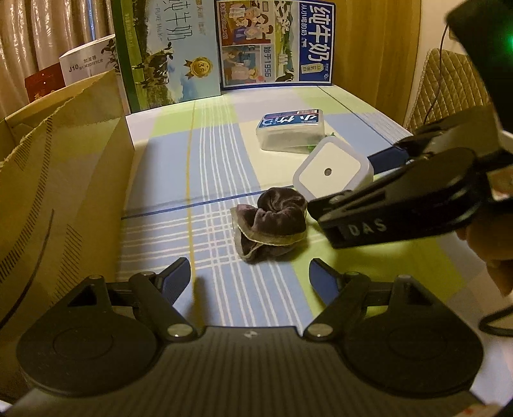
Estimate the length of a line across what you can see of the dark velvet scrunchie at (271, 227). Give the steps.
Actual span ≈ 5.5 cm
Edge pixels: (266, 191), (276, 256)
Span in the image = sqrt((276 - 266)^2 + (256 - 191)^2) = 66 px
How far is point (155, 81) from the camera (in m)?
0.420
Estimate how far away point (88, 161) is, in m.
0.157
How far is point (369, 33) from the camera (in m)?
0.543
